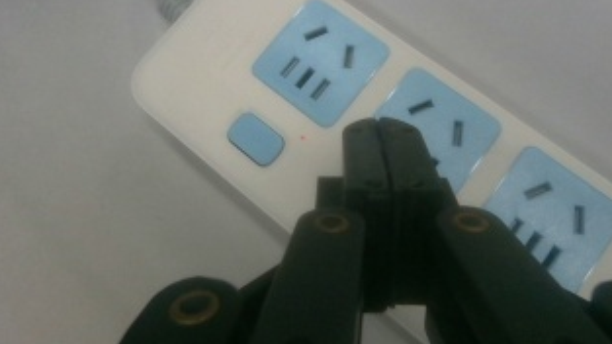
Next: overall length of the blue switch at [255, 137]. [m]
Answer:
0.018 m
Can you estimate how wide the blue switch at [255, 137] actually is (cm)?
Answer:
1.2 cm
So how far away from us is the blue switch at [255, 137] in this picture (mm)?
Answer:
134 mm
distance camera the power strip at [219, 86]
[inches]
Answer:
5.5 in
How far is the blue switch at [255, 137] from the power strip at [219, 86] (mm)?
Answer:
21 mm
